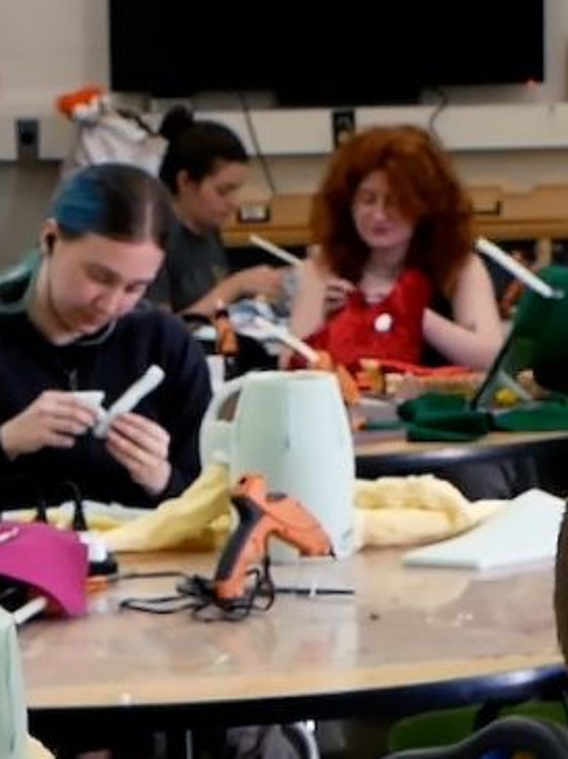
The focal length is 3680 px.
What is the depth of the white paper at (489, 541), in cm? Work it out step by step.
Opposite edges: (409, 566), (550, 494)
Real size ≈ 19.9 cm
Size in pixels = √((550 - 409)² + (566 - 494)²) = 158 px
Depth = focal length · real size / size in pixels = 3680 · 19.9 / 158 = 463.5 cm
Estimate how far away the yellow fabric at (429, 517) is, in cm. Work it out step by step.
Opposite edges: (355, 514), (504, 503)
Real size ≈ 19.8 cm
Size in pixels = √((504 - 355)² + (514 - 503)²) = 149 px
Depth = focal length · real size / size in pixels = 3680 · 19.8 / 149 = 489.0 cm
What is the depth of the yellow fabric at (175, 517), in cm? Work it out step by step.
Opposite edges: (111, 552), (231, 477)
Real size ≈ 18.4 cm
Size in pixels = √((231 - 111)² + (552 - 477)²) = 142 px
Depth = focal length · real size / size in pixels = 3680 · 18.4 / 142 = 476.8 cm
